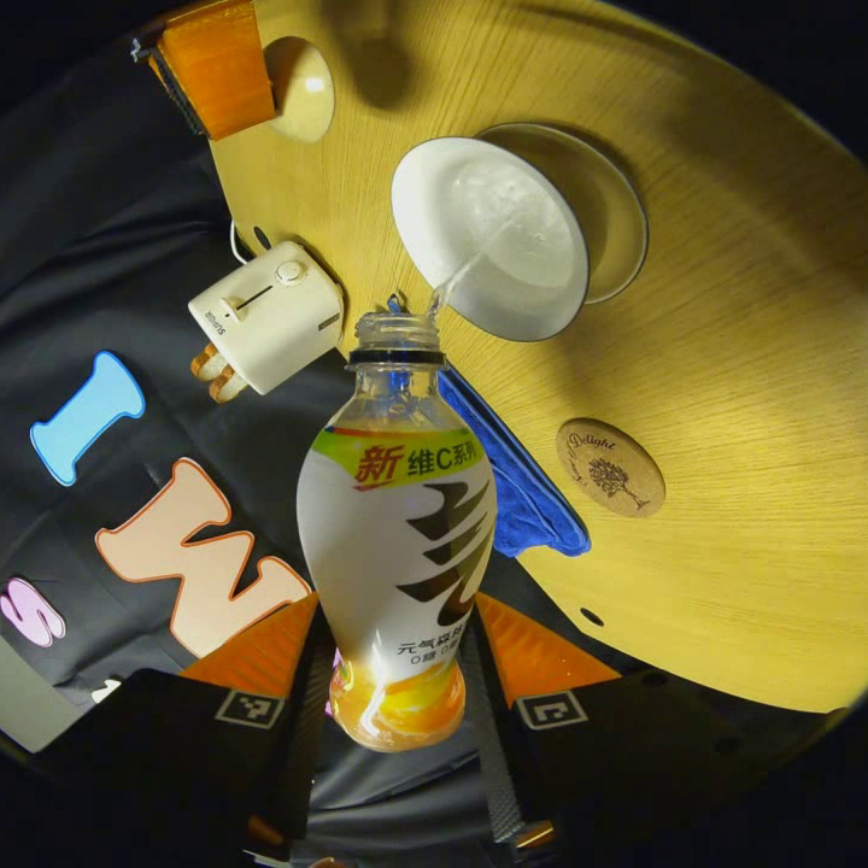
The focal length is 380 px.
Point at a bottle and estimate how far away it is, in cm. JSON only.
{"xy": [398, 543], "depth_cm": 8.9}
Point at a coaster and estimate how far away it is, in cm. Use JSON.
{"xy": [610, 469], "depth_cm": 24.2}
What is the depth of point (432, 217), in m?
0.140
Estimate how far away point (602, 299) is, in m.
0.153
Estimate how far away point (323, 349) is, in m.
0.525
